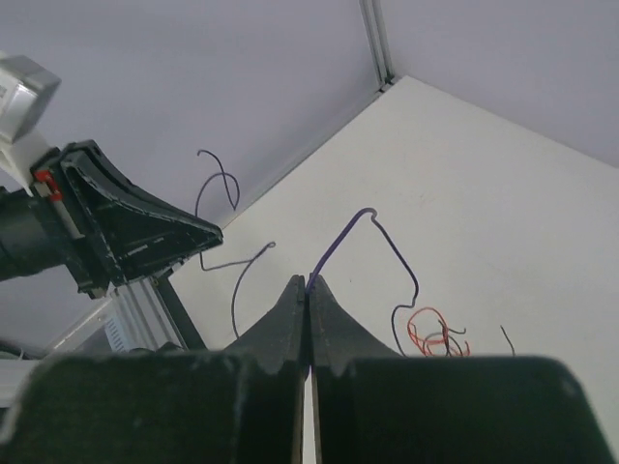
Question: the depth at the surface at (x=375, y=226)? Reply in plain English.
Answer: Roughly 0.69 m.

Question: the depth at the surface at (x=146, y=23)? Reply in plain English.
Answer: Roughly 0.56 m.

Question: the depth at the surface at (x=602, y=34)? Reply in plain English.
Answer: Roughly 0.48 m.

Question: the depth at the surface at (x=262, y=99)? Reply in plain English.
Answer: Roughly 0.76 m.

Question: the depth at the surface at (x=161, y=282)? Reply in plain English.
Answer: Roughly 0.80 m.

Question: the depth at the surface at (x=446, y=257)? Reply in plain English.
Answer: Roughly 0.61 m.

